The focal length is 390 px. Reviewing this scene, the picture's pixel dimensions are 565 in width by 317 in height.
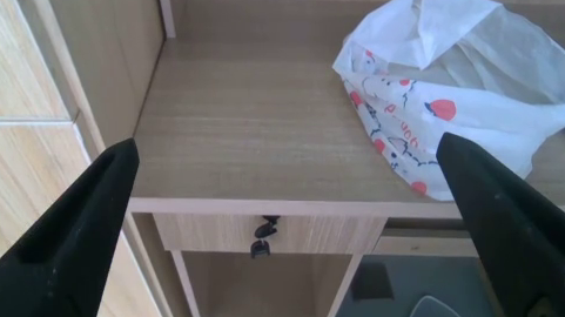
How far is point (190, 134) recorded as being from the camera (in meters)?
0.492

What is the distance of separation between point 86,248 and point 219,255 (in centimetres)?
95.0

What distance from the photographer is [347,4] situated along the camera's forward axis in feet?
2.417

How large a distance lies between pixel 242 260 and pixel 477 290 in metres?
0.672

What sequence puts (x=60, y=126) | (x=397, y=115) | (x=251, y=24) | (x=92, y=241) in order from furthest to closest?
(x=251, y=24), (x=397, y=115), (x=60, y=126), (x=92, y=241)

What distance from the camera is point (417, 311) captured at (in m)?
1.069

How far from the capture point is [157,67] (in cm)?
57.9

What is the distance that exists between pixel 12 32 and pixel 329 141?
354 mm

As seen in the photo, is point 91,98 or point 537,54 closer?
point 91,98

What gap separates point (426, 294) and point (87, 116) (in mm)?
1038

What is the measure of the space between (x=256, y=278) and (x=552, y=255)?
0.944 metres

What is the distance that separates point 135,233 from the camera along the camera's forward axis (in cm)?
49.8

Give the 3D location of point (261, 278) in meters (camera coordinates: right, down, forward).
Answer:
(-0.055, 0.310, 0.973)

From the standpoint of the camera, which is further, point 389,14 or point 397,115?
point 389,14

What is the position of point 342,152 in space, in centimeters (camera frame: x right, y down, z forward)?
(7.4, -0.6, 48.9)

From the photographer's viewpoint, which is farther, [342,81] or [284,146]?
[342,81]

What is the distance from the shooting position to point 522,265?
0.089m

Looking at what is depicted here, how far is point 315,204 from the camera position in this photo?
17.37 inches

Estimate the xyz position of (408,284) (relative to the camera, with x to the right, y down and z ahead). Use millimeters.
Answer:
(353, 361, 1114)

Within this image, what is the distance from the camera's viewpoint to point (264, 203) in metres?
0.436

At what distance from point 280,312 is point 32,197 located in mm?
670

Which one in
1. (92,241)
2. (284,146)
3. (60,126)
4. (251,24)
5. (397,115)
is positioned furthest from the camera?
(251,24)

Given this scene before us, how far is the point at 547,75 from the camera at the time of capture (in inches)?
20.88
